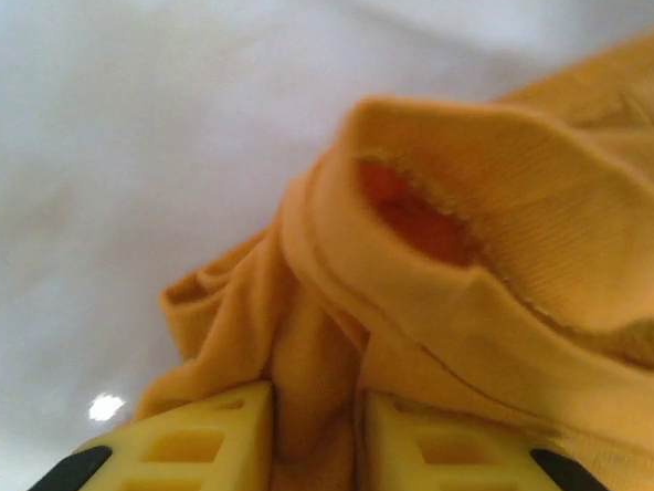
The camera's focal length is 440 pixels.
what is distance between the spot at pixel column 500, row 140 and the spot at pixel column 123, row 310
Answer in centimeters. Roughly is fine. 9 cm
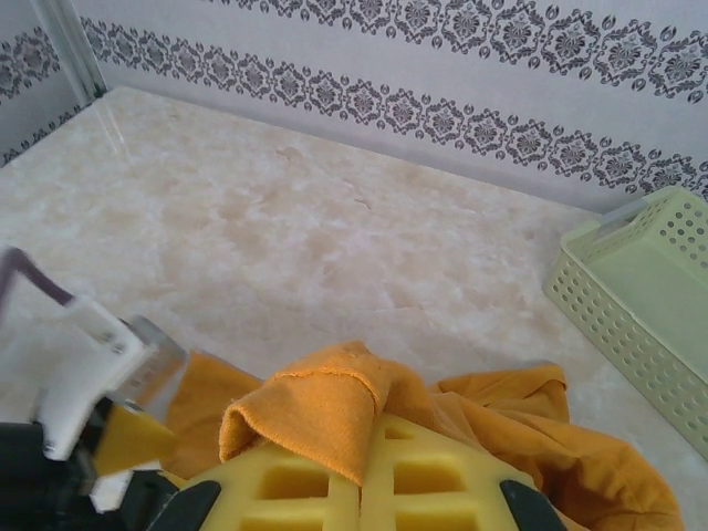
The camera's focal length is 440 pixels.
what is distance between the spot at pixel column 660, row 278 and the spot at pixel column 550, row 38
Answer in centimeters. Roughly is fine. 32 cm
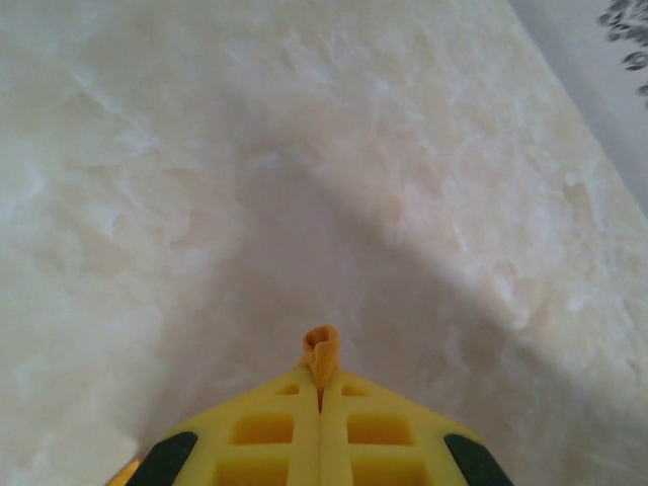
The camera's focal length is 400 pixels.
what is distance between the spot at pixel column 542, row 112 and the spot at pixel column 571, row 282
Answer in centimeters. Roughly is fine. 13 cm
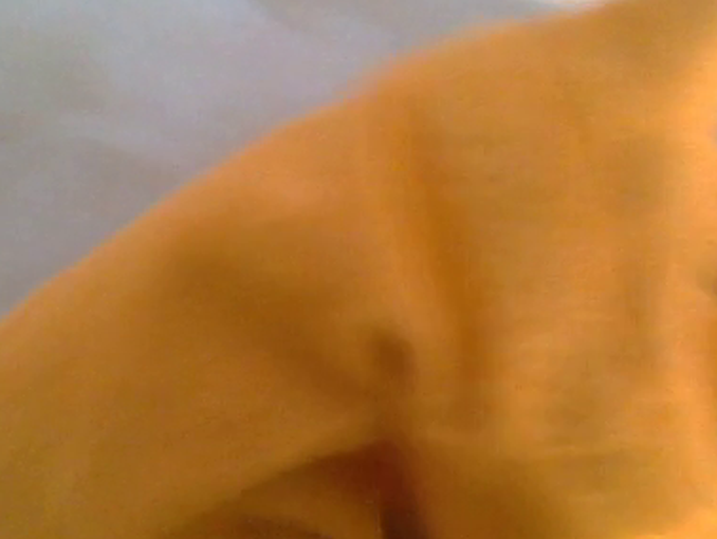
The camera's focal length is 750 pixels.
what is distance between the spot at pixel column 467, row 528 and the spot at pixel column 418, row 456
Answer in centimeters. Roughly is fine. 1 cm
